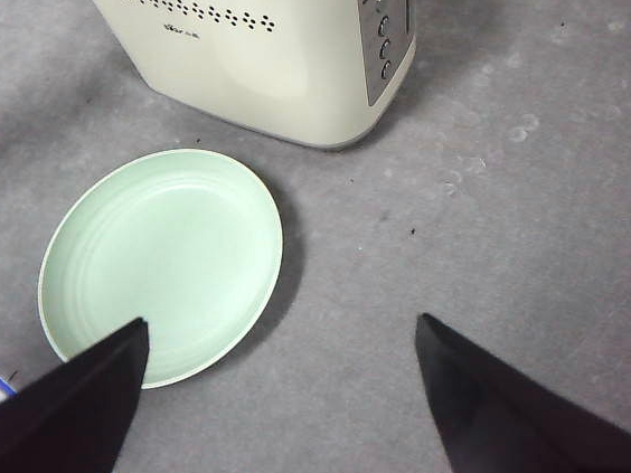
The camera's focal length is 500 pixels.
Operator: If the toaster at (x=297, y=50) stays put, which way does the plate at (x=172, y=243) go to reach it, right or left?
Robot: right
Operator: Does a forward move of 20 cm take the gripper's fingertips past the toaster at (x=297, y=50)?
Robot: nope
Operator: would the gripper's fingertips end up short of the plate at (x=172, y=243) after going 17 cm forward?
Robot: yep
Operator: If the robot picked up the plate at (x=172, y=243), which way would it have to carry it in the image to reach the toaster at (x=297, y=50), down or up?
Robot: up
